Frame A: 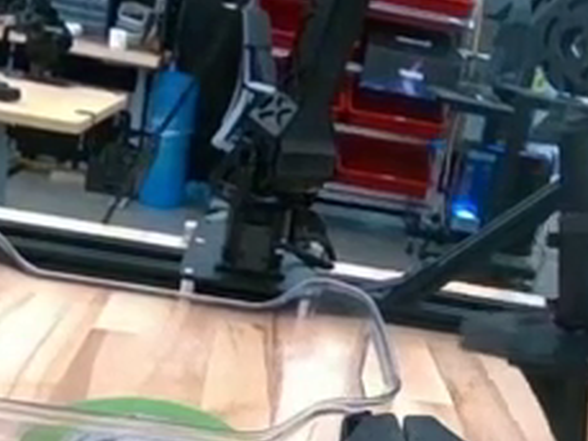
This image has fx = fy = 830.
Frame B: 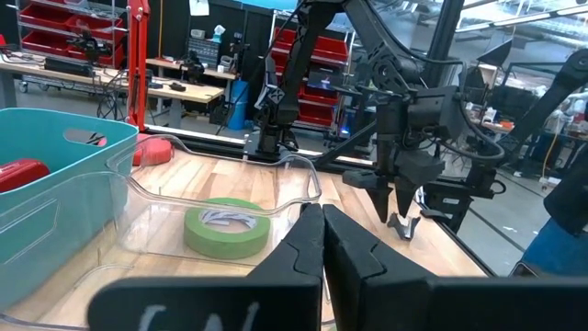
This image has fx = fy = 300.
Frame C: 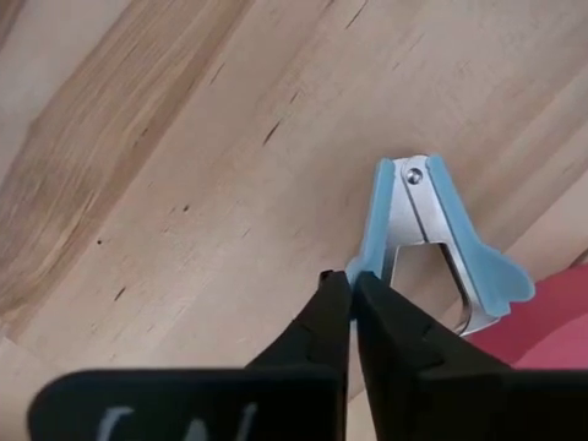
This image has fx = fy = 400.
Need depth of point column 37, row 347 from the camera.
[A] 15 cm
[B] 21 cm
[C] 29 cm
A
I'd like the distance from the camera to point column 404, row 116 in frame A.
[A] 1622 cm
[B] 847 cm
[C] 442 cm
C
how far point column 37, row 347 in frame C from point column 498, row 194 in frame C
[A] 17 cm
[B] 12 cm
A
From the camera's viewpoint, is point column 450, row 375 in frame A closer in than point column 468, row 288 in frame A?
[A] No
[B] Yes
B
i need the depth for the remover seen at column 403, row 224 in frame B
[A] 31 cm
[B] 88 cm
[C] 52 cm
C
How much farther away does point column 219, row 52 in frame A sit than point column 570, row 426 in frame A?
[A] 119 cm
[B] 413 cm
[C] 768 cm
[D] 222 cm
B
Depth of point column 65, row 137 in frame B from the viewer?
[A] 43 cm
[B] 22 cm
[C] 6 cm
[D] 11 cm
A
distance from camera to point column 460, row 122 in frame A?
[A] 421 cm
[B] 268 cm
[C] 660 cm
A
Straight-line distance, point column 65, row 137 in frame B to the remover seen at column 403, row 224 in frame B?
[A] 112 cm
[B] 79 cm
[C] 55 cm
C
